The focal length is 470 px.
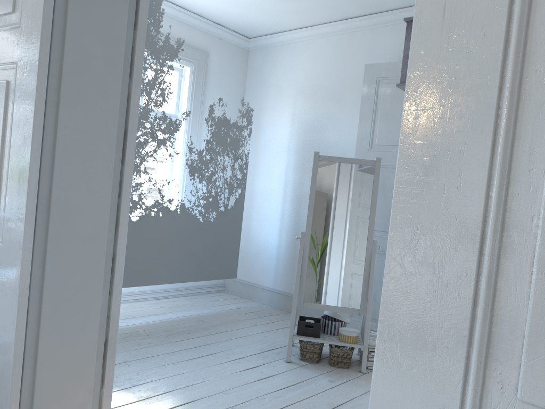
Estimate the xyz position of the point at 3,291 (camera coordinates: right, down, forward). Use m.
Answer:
(-0.89, 0.26, 1.56)

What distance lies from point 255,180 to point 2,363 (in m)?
3.76

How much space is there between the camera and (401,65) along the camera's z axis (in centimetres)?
389

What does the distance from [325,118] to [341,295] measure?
1902 millimetres

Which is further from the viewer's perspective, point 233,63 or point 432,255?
point 233,63

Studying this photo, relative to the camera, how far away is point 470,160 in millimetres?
580

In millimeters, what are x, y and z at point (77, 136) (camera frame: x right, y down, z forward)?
(-661, -260, 1605)

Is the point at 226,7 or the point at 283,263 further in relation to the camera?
the point at 283,263

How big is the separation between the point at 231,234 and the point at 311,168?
1.02 metres

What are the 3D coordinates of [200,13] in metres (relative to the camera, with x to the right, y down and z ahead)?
(-0.69, -1.93, 4.56)

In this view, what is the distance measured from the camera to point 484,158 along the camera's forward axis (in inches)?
22.4

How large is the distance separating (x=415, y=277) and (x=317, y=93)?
4215 mm

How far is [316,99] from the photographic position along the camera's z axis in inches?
183

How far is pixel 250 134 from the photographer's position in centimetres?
522

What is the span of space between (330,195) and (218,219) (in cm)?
144

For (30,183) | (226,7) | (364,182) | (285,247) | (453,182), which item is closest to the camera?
(453,182)

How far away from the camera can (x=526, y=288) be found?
540 mm

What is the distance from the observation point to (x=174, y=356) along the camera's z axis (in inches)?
125

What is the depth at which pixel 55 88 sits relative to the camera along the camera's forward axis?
1.55m

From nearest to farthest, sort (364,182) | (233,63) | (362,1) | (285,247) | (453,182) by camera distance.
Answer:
1. (453,182)
2. (364,182)
3. (362,1)
4. (285,247)
5. (233,63)

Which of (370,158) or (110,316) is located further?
(370,158)

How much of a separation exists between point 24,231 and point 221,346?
219 centimetres

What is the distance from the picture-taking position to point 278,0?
4063 mm
